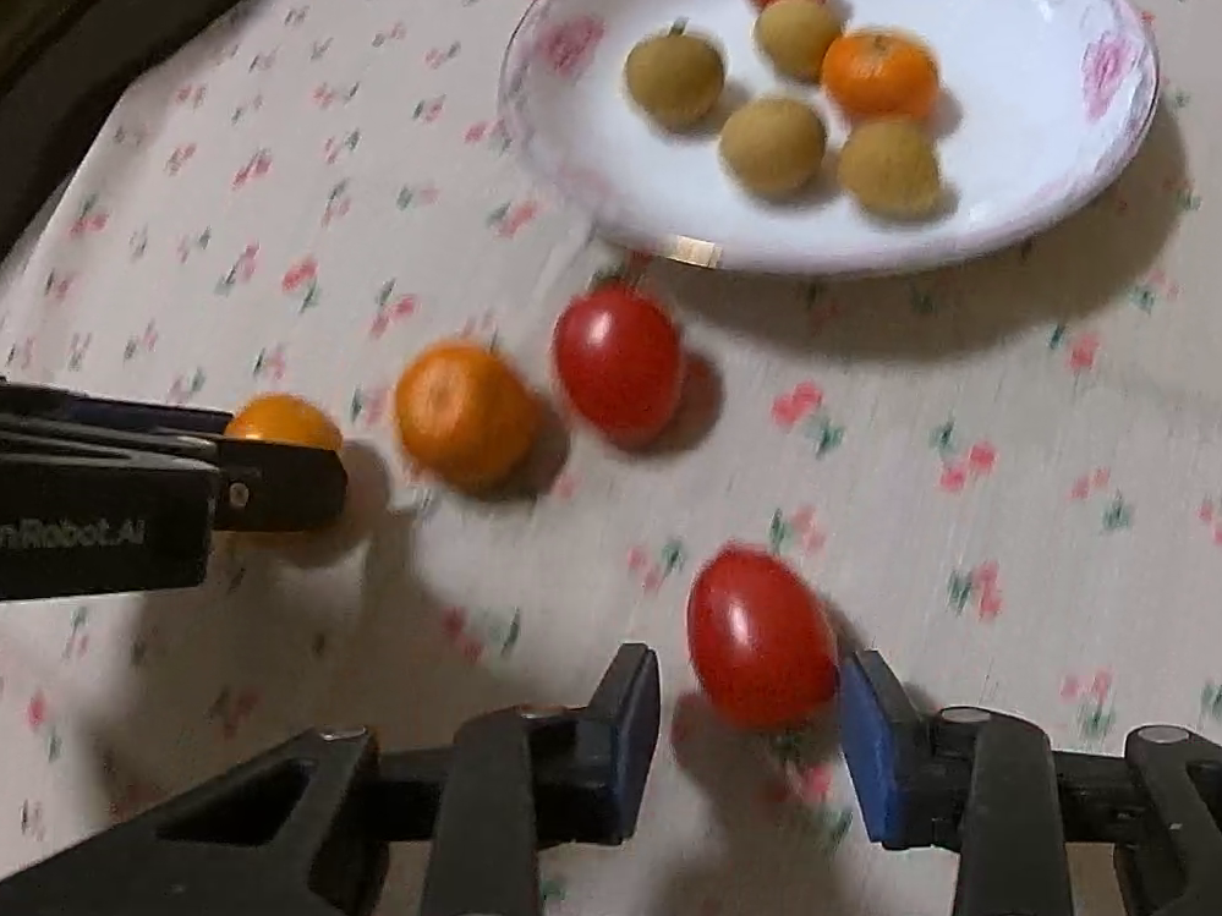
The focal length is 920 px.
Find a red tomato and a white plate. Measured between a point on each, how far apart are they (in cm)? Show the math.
Red tomato: at (759, 632), depth ≈ 14.5 cm
White plate: at (1044, 53), depth ≈ 25.1 cm
Difference in the image plane ≈ 17.8 cm
Depth difference = 25.1 − 14.5 = 10.6 cm
Distance = √(difference in the image plane² + depth difference²) = √(17.8² + 10.6²) = 20.7 cm
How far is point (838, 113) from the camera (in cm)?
24.4
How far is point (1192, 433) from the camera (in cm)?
20.0
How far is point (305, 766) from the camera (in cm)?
7.9
